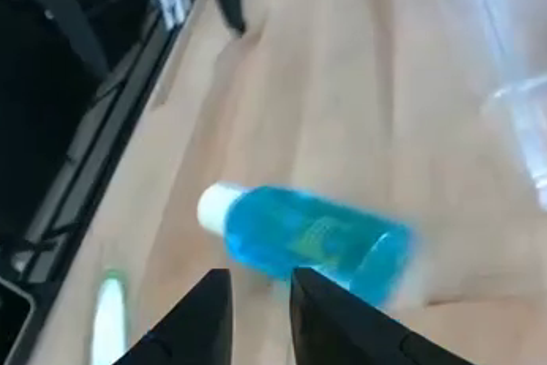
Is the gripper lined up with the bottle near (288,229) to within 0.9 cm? no
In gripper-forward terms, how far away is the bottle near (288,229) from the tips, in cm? about 7.2 cm
